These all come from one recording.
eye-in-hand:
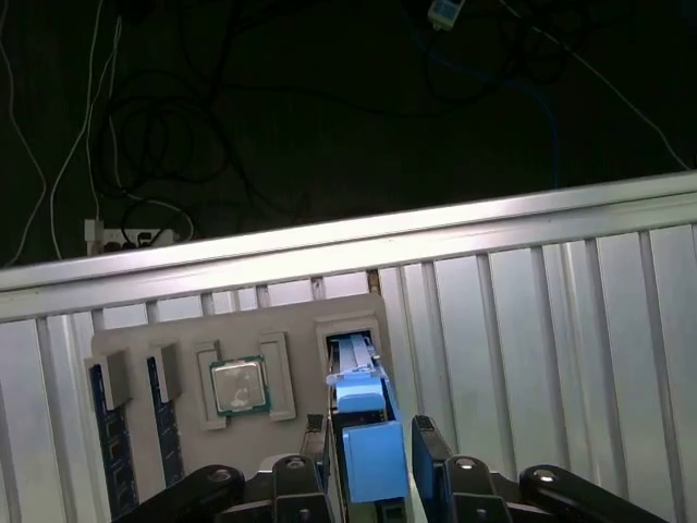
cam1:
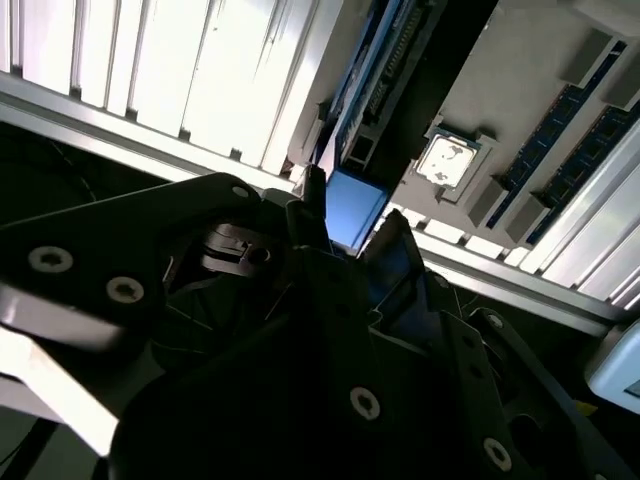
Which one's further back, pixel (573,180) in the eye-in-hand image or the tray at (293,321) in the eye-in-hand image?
pixel (573,180) in the eye-in-hand image
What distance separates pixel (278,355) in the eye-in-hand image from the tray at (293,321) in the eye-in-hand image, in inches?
approximately 1.0 inches
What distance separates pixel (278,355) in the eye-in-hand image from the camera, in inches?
approximately 11.4 inches
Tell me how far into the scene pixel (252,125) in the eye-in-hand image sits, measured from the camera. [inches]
approximately 44.6 inches
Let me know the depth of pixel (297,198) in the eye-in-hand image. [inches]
approximately 44.7 inches
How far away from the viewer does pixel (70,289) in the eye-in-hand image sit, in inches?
approximately 12.0 inches
